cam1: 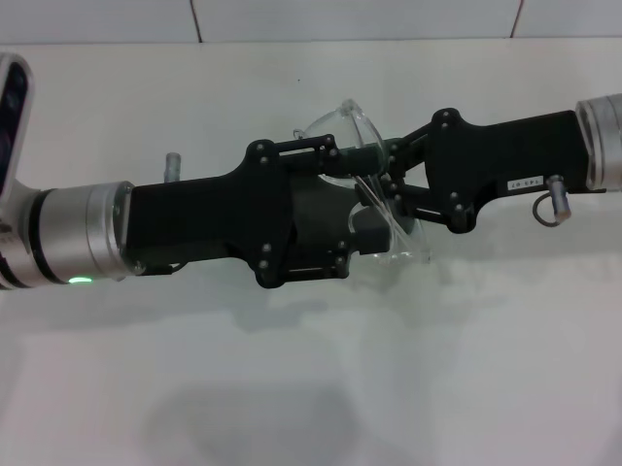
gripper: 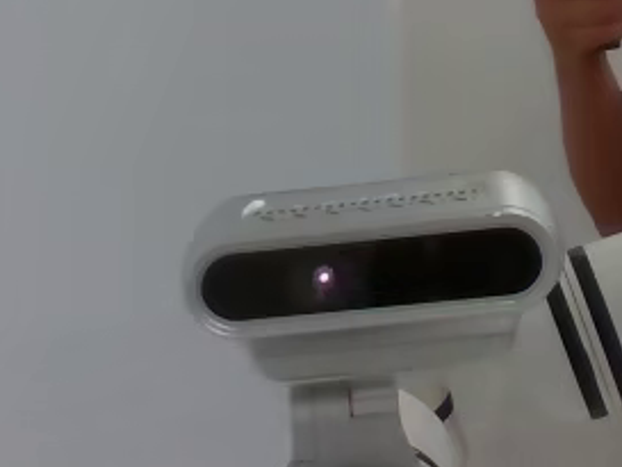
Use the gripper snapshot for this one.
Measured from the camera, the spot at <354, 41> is 77.1cm away.
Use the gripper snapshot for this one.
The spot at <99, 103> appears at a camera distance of 78.1cm.
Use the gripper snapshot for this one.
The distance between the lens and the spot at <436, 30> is 174.8cm.
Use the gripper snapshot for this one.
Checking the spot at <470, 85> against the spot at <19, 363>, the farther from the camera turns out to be the spot at <470, 85>.
